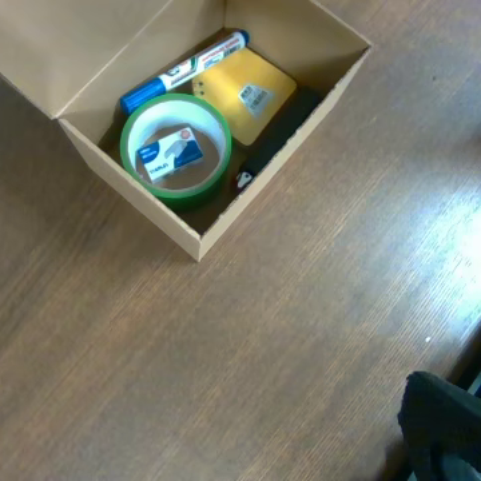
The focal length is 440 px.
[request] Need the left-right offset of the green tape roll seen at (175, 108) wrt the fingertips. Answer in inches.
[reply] Left by 0.7 inches
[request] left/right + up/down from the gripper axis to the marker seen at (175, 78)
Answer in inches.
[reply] Left by 0.7 inches, then up by 1.4 inches
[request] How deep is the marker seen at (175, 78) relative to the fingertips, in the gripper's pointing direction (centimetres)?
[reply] About 31.6 centimetres
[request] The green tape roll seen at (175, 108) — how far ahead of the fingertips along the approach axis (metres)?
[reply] About 0.307 metres
